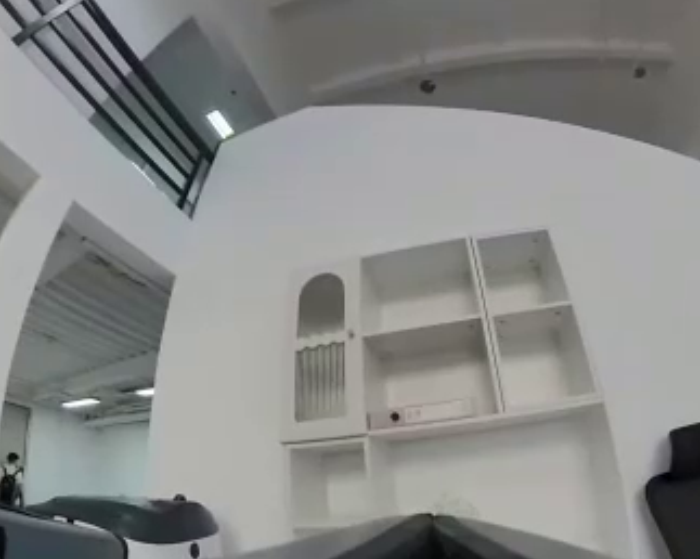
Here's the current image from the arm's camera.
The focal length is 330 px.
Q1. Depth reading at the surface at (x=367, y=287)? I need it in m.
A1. Approximately 1.26 m

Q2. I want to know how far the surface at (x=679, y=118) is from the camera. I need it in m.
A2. Approximately 3.42 m

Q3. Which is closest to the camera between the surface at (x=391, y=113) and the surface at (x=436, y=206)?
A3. The surface at (x=436, y=206)

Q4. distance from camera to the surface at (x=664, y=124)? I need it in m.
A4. Approximately 3.63 m

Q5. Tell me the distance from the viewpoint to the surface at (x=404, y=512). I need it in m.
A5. Approximately 0.94 m

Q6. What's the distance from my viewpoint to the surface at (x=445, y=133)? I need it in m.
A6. Approximately 1.91 m

